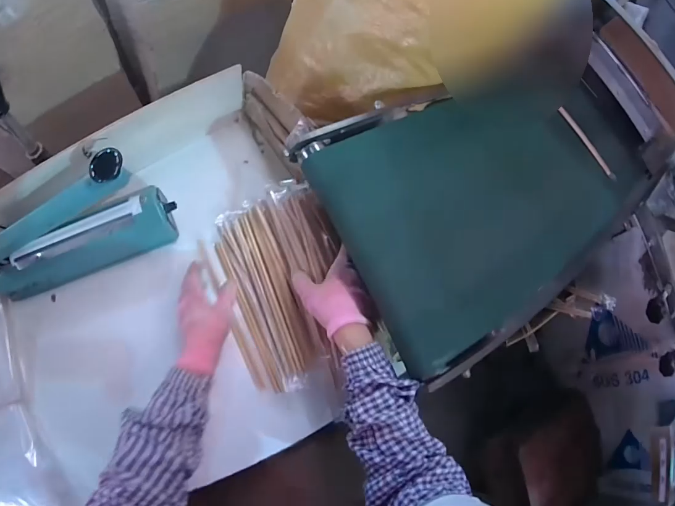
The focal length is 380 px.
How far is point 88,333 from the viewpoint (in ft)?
1.53

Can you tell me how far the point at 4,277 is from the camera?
0.41 metres

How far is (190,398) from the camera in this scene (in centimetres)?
37.7

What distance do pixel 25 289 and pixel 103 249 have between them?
16.3 centimetres

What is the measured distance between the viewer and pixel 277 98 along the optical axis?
21.65 inches

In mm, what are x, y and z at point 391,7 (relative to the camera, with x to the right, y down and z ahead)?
(104, -347, 474)

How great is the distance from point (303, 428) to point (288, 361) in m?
0.10

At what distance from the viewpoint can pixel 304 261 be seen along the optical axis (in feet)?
1.69

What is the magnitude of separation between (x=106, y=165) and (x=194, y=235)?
0.642 ft

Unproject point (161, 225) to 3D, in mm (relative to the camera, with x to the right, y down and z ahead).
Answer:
(-246, -37, 493)

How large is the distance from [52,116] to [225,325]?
29.42 inches

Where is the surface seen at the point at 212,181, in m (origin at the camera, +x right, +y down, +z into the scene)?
(-0.198, -0.114, 0.579)

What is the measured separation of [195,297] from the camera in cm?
44.7

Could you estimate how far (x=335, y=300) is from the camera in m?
0.46

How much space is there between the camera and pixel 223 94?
532 mm

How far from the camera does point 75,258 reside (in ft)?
1.49

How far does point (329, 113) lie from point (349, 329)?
38.9 cm
